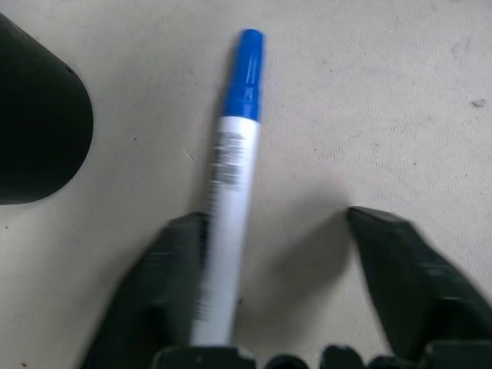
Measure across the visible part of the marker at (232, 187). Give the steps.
True size ≈ 1.3 cm
Edge pixels: (211, 185), (250, 190)
Apparent size = √((250 − 211)² + (190 − 185)²) = 39 px
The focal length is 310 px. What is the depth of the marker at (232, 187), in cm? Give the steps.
Depth = focal length × true size ÷ apparent size = 310 × 1.3 ÷ 39 = 10.3 cm
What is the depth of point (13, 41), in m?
0.083
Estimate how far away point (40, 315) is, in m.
0.112
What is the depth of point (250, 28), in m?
0.113
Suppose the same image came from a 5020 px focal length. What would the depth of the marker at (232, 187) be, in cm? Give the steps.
Depth = focal length × true size ÷ apparent size = 5020 × 1.3 ÷ 39 = 167.3 cm
